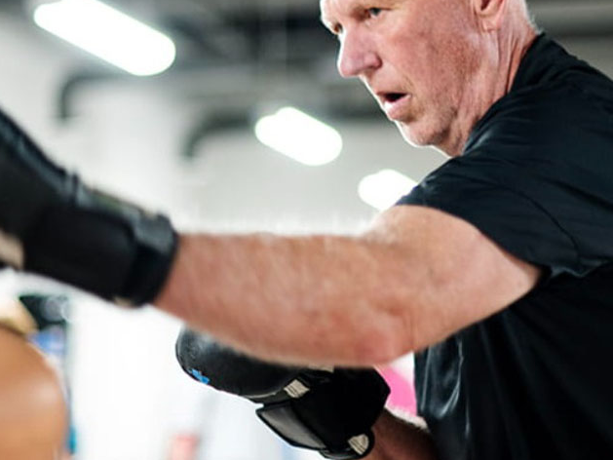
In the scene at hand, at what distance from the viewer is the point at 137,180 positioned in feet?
43.6

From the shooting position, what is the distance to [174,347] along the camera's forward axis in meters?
1.86

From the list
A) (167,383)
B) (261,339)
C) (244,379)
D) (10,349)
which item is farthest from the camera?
(167,383)

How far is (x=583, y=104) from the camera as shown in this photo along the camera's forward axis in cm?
169

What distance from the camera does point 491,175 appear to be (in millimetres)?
1544

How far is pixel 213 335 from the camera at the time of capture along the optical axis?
138cm

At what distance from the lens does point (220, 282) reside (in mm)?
1344

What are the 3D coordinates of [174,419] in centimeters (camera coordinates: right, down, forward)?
(-53, 76, 587)

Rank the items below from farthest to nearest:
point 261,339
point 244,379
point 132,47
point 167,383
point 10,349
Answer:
point 167,383 > point 132,47 > point 244,379 > point 261,339 > point 10,349

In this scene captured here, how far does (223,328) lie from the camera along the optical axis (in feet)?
4.47

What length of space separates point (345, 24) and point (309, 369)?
45 cm

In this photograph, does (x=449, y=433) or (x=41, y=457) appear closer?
(x=41, y=457)

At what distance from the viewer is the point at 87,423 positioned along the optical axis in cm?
1202

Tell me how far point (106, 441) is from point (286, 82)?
3560 mm

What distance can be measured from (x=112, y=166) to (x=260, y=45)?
1.72 meters

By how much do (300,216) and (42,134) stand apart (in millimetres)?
3516

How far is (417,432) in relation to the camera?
2.15 metres

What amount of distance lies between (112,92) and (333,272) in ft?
38.7

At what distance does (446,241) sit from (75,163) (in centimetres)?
1055

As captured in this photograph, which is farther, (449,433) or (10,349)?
(449,433)

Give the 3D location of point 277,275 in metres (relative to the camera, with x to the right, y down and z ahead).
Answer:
(-0.03, 0.04, 1.39)

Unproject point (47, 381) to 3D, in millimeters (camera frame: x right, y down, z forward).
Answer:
(-202, 118, 1132)
